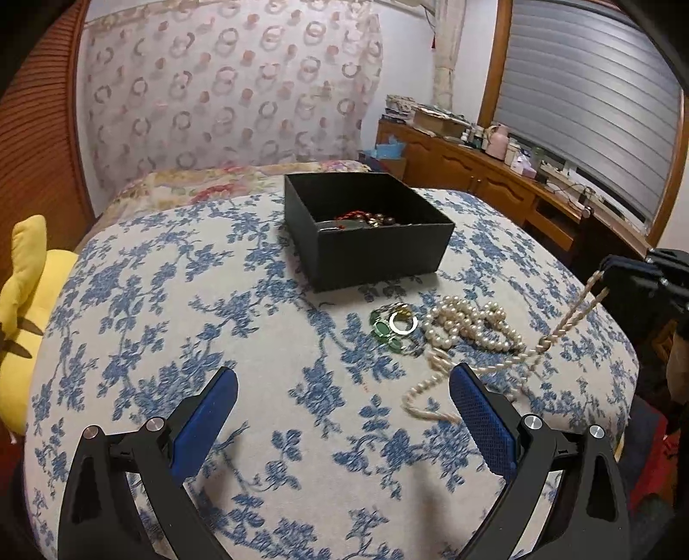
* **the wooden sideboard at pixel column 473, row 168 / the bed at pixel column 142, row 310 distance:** 166.2 cm
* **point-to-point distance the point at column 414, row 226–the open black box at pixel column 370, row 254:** 4.3 cm
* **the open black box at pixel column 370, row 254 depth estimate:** 20.4 cm
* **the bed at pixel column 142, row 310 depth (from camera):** 17.2 cm
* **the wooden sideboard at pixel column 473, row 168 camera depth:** 131.6 cm
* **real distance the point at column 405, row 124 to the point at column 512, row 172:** 103.9 cm
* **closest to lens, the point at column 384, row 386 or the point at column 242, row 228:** The point at column 384, row 386
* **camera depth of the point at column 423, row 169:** 168.2 cm
